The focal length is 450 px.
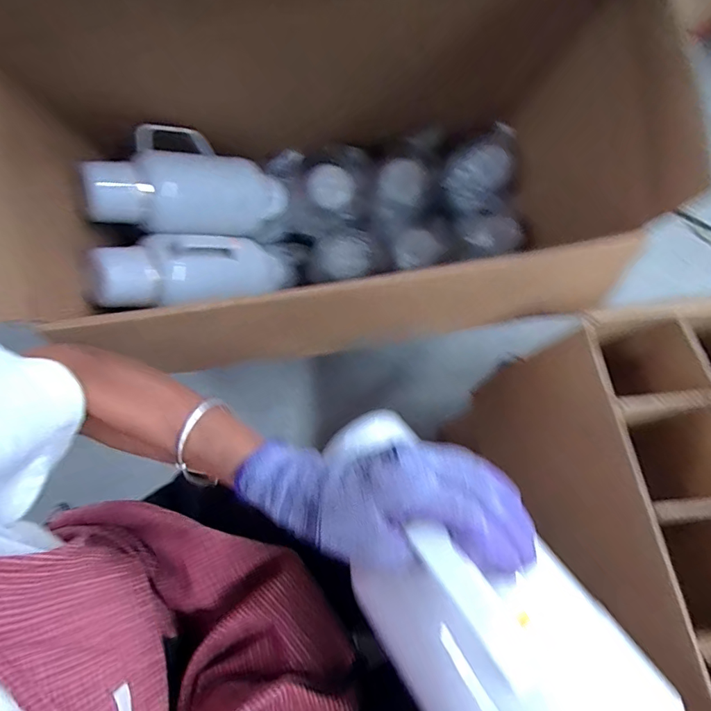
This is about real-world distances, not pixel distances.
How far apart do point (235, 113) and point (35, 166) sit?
353mm

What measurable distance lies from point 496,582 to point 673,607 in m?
0.28

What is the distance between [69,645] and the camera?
257mm

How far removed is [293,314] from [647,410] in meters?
0.41

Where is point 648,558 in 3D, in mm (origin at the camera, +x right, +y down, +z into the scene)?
(287, 199, 442)

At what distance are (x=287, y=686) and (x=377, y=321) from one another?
376 mm

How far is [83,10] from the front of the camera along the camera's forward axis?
1.105 feet

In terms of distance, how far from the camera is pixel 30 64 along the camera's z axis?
437mm

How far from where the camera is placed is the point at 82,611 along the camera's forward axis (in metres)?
0.28

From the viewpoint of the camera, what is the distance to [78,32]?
378 mm

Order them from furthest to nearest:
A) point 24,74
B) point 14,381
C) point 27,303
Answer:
1. point 27,303
2. point 24,74
3. point 14,381

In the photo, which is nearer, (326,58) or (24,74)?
(24,74)

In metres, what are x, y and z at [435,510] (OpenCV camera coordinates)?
(0.043, 0.083, 0.242)

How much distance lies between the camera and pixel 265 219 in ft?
2.52

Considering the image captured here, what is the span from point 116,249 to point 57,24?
279mm

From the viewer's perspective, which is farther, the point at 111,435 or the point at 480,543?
the point at 111,435

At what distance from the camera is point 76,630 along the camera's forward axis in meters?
0.27

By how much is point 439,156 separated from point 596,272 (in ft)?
1.33

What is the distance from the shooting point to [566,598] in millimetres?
257

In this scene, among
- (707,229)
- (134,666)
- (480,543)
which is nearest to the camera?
(480,543)

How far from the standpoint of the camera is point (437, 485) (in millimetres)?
247

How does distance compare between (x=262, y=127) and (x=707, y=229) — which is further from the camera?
(x=707, y=229)

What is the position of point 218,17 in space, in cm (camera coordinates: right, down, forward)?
(-15.3, -37.7, 50.4)
